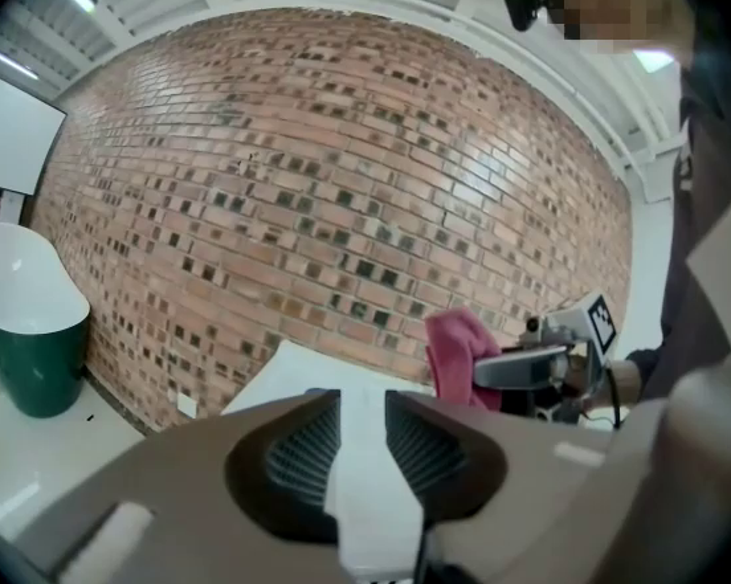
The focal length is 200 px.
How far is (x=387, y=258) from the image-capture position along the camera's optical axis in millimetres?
597

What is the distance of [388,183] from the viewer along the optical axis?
0.585 m

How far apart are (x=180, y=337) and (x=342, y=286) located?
24.77 inches

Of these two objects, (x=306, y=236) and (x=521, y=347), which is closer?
(x=521, y=347)

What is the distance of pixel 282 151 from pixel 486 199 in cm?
71.5

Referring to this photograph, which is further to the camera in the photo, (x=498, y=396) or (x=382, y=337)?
(x=382, y=337)

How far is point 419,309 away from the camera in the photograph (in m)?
0.613

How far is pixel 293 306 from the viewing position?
58.2 cm

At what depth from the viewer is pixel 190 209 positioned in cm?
53.1

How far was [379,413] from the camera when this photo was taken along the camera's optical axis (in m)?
0.473

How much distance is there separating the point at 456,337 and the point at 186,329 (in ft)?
2.699

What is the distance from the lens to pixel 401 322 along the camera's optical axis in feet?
2.006

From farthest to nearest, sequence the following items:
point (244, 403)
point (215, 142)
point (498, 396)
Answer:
point (215, 142) > point (244, 403) > point (498, 396)

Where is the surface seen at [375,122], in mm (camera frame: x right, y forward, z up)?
(38, 570, 585)

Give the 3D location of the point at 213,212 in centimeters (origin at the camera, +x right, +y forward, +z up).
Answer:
(-50.1, 54.1, 26.8)

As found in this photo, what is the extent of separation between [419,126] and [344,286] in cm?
62.8

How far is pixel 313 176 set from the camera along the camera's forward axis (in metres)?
0.564

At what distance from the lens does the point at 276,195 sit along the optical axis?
55.7cm

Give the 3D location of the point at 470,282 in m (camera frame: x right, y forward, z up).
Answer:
(0.351, 0.624, 0.032)

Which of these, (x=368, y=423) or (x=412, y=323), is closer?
(x=368, y=423)

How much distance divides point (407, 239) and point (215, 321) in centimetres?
68.1

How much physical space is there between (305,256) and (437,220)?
16.93 inches

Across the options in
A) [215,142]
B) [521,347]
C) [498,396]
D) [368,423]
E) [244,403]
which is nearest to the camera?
[498,396]
